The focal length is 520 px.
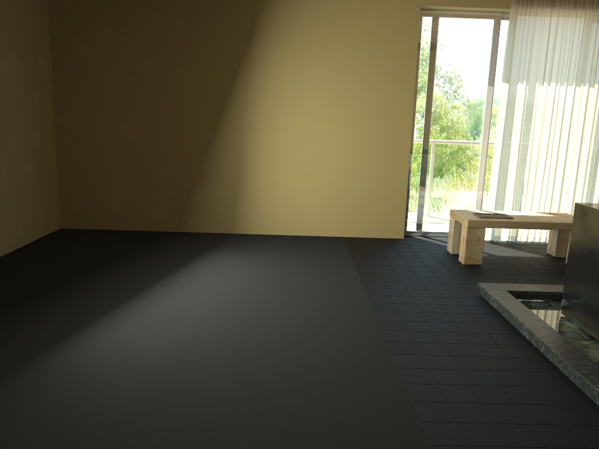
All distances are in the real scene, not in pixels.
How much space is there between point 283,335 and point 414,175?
308 cm

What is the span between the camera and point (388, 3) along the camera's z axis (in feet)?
16.4

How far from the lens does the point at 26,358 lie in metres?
2.55

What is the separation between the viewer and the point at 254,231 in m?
5.41

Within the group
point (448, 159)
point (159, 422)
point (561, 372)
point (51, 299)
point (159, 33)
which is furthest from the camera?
point (448, 159)

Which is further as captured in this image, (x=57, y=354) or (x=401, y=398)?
(x=57, y=354)

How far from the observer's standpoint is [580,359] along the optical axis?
8.42 feet

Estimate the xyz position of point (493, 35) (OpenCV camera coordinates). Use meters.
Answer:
(1.96, -1.82, 5.23)

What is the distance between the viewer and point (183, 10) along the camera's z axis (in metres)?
4.99

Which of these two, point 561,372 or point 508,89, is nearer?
point 561,372

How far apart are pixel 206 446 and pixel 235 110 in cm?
378

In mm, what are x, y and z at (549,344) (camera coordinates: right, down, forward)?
(1317, 675, 2732)

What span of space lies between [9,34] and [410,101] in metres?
3.64

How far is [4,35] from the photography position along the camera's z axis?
167 inches

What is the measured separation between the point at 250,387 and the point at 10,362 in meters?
1.19

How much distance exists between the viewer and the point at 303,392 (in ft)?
7.63

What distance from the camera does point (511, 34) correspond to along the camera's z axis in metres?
5.03

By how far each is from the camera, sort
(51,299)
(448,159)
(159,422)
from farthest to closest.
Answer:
(448,159) > (51,299) > (159,422)

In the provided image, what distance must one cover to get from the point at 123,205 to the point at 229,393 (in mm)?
3509

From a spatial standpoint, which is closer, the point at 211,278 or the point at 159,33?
the point at 211,278

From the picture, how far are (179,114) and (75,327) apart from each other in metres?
2.78

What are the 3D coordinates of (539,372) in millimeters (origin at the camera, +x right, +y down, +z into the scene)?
(1202, 779, 2596)

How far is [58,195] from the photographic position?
5.30 metres
